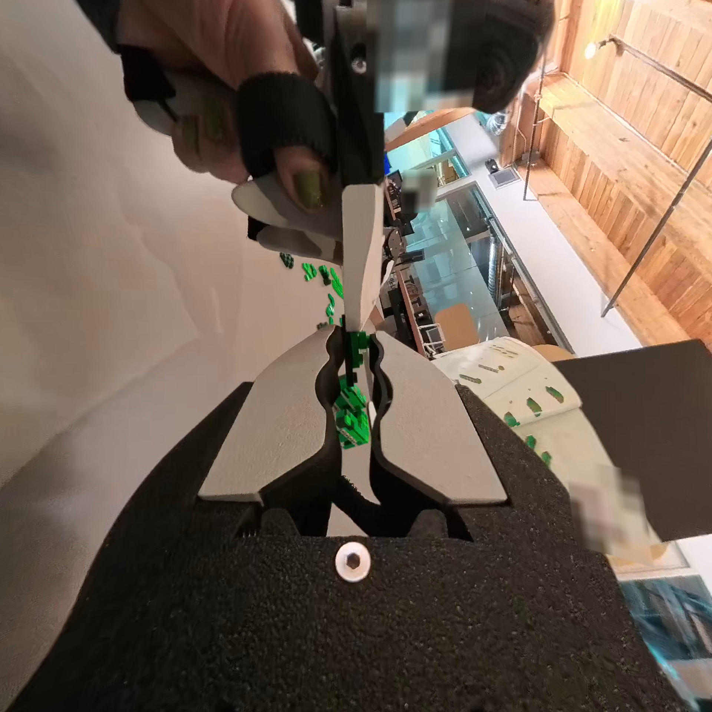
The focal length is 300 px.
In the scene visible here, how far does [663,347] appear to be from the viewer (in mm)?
541

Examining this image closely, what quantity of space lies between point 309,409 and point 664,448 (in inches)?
24.97

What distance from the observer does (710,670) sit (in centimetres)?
244.8

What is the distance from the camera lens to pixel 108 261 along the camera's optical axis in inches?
5.62

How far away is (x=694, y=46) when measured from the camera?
2392 mm

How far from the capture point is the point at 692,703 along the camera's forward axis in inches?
93.98

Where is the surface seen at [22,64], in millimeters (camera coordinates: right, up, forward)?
(-146, 128, 131)

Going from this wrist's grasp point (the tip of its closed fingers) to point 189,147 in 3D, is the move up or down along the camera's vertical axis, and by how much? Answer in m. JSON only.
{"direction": "up", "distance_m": 0.083}

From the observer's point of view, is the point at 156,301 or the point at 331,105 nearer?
the point at 331,105

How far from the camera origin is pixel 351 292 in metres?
0.120

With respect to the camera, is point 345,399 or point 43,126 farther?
point 345,399

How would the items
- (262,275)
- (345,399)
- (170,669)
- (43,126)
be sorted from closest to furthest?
(170,669) → (43,126) → (262,275) → (345,399)

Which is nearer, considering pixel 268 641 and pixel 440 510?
pixel 268 641

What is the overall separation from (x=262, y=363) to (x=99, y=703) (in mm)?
215

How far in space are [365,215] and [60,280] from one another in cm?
12.5

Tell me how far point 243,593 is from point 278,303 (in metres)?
0.277

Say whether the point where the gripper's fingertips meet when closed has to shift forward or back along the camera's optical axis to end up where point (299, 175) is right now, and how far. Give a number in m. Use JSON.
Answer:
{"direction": "back", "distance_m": 0.033}

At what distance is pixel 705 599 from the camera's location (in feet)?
8.542

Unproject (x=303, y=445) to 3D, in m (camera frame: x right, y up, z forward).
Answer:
(-0.013, -0.022, 0.074)

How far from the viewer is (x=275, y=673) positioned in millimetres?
39

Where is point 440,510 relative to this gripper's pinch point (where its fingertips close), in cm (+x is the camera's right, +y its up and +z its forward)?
(1.7, -4.2, -8.1)

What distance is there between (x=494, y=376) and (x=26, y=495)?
520mm

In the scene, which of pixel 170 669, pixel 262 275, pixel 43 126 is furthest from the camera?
pixel 262 275

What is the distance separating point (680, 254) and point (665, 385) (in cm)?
392.3

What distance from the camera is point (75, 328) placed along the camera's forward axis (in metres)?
0.121

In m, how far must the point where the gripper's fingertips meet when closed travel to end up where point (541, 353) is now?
0.540

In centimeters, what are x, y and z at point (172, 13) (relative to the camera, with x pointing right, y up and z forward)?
(-6.3, 11.8, 10.3)
